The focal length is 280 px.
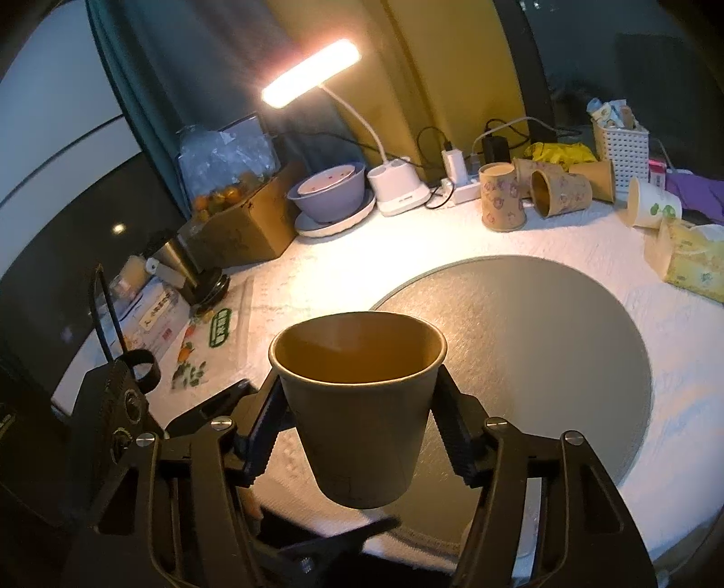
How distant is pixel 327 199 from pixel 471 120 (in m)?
0.314

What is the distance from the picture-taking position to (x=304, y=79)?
30.1 centimetres

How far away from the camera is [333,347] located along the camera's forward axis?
0.438 ft

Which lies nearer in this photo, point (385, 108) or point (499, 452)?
point (499, 452)

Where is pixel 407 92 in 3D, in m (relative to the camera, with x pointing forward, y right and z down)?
(0.407, 0.090, -0.377)

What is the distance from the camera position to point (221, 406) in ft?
0.517

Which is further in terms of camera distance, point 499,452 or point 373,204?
point 373,204

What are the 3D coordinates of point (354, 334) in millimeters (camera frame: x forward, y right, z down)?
(135, -2, 19)

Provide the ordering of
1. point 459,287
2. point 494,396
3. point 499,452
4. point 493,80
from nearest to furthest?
point 499,452 < point 494,396 < point 459,287 < point 493,80

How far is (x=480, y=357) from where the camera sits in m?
0.227

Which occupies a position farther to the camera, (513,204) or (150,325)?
(150,325)

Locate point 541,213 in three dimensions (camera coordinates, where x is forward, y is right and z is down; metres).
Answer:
(0.341, 0.278, -0.124)

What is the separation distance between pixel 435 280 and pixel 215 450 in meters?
0.304

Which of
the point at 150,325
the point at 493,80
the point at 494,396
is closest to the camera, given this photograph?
the point at 494,396

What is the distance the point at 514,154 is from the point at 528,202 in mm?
141

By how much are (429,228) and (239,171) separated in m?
0.412

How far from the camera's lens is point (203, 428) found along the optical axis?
0.071 m

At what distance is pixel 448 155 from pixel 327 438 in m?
0.478

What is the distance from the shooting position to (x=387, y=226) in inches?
18.83

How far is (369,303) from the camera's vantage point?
0.343 metres

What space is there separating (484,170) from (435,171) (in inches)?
7.29

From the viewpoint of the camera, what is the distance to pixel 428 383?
89mm

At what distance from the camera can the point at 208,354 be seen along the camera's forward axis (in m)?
0.384
